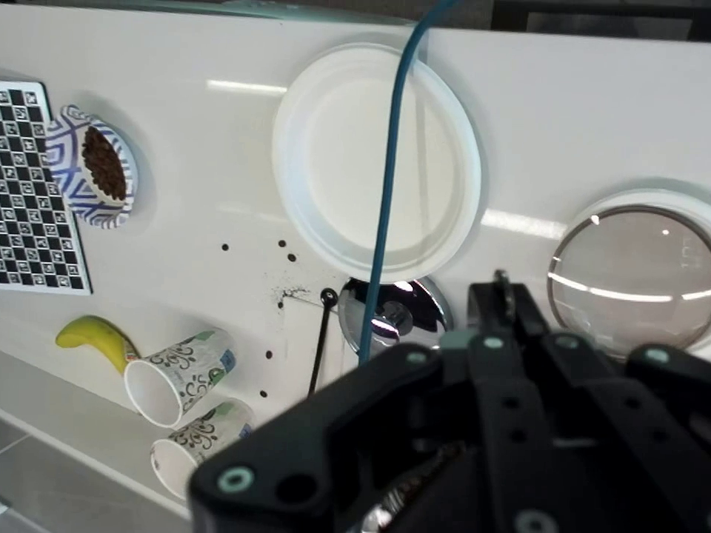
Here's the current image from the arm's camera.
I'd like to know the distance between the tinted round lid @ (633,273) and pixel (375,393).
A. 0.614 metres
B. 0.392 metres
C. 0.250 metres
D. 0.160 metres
B
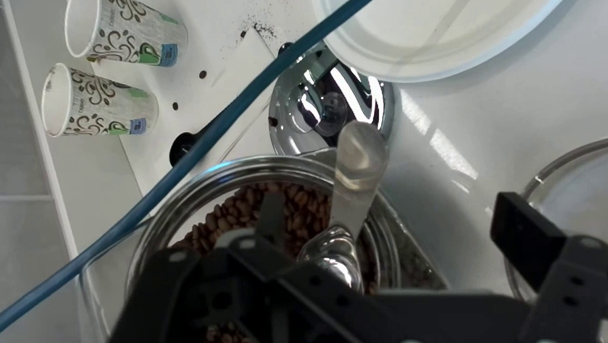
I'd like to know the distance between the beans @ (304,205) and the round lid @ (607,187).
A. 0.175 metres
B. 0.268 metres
A
